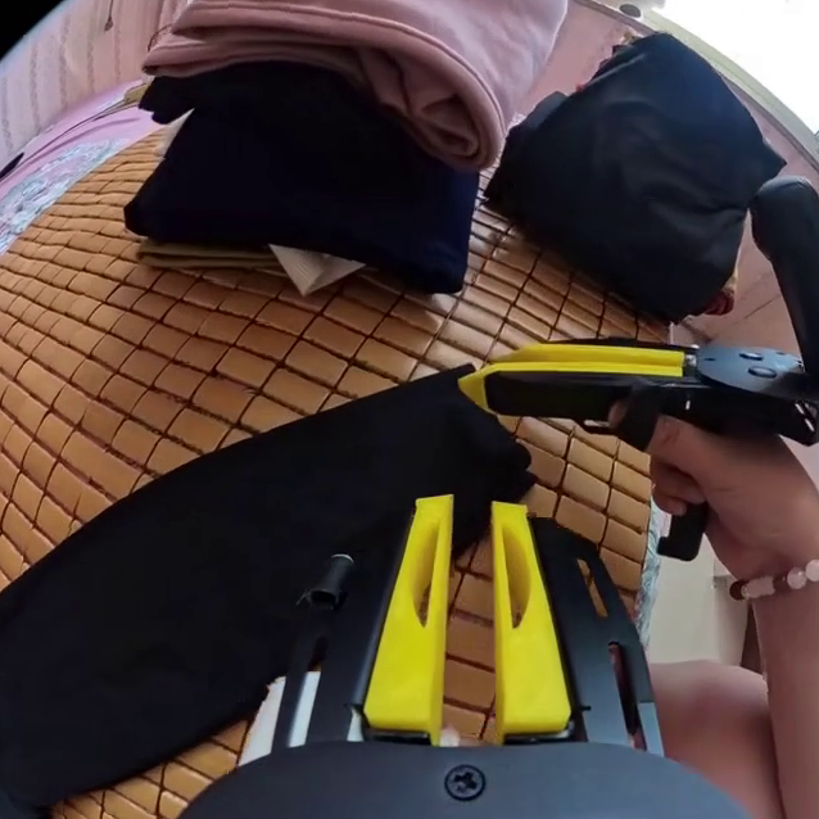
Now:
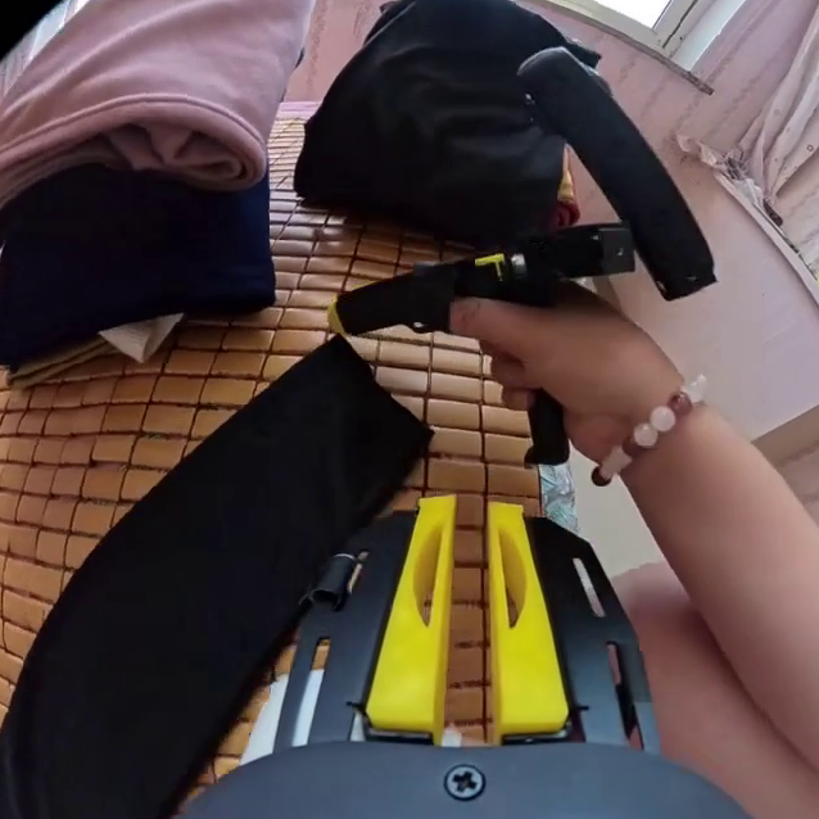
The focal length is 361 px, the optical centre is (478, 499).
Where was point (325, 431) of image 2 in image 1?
[477, 437]
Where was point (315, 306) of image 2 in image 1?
[487, 309]
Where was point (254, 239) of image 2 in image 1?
[458, 222]
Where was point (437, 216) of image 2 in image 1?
[614, 266]
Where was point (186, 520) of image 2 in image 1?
[311, 472]
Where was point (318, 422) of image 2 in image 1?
[473, 426]
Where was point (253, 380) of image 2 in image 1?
[415, 359]
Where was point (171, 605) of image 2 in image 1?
[266, 553]
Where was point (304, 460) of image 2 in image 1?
[451, 457]
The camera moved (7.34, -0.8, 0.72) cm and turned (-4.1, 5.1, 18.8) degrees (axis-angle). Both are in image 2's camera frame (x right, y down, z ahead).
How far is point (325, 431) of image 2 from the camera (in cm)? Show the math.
In image 1: (477, 437)
Lens distortion: too large to triangulate
Depth by eye ≈ 25.7 cm
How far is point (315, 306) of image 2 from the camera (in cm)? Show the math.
In image 1: (487, 309)
Lens distortion: too large to triangulate
Depth by eye ≈ 29.3 cm
